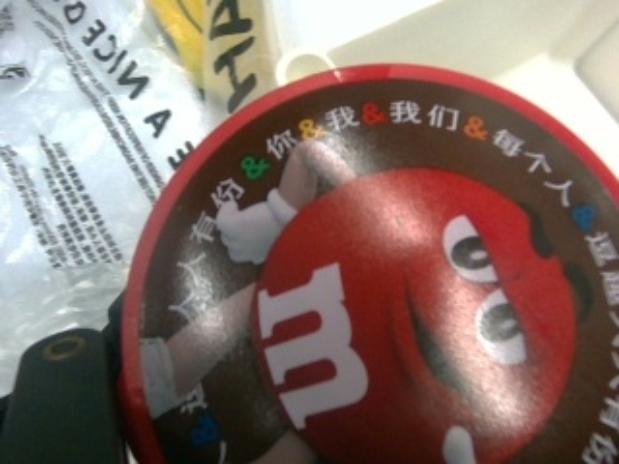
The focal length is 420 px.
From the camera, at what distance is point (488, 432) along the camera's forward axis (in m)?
0.061

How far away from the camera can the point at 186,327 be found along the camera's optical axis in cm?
6.5

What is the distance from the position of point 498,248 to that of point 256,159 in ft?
0.136

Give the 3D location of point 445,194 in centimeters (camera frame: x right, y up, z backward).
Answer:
(2.2, 0.6, -6.8)

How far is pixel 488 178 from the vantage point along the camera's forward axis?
68mm

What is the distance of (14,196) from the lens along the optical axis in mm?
199

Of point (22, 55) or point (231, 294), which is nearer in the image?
point (231, 294)

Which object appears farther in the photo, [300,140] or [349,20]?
[349,20]

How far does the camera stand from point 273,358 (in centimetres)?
6.4

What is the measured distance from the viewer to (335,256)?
6.7cm

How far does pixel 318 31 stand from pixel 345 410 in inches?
8.67

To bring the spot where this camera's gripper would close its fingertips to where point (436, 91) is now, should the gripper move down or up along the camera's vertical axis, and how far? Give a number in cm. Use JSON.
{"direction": "up", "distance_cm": 3.0}

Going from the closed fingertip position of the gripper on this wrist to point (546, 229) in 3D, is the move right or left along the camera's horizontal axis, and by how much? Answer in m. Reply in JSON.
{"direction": "right", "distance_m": 0.026}

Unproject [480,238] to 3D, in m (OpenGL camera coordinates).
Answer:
(0.027, -0.001, -0.066)

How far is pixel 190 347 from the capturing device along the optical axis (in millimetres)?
65

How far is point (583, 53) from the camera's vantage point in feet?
0.726

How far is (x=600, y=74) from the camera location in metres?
0.221

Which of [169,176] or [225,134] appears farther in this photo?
[169,176]

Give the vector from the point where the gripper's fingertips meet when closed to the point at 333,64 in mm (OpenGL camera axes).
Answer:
(-4, 60, -22)

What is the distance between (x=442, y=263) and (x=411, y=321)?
1.0cm

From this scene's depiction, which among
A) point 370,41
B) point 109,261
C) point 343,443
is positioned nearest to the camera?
point 343,443

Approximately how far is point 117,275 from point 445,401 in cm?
14.8

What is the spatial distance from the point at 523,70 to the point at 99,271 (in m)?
0.233

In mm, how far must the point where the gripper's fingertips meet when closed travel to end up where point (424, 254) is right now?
47

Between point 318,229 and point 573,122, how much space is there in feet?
0.707

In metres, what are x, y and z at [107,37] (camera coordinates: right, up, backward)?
(-0.103, 0.099, -0.217)

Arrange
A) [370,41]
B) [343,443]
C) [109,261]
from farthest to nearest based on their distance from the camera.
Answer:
1. [109,261]
2. [370,41]
3. [343,443]
